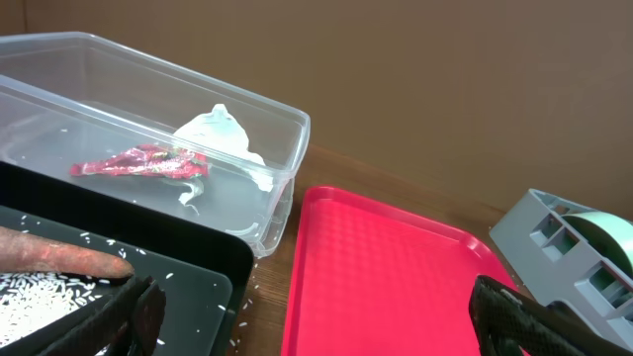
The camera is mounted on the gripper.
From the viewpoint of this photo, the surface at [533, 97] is 559 mm away.
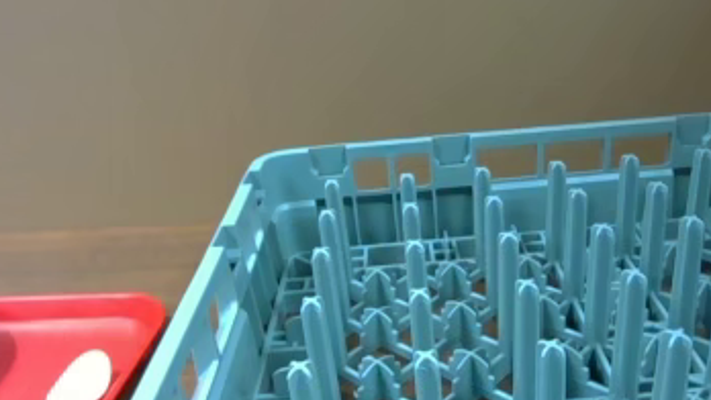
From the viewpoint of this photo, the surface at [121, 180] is 665 mm away.
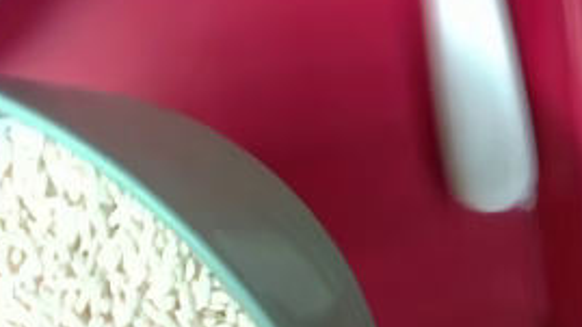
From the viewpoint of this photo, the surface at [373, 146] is 182 mm away.
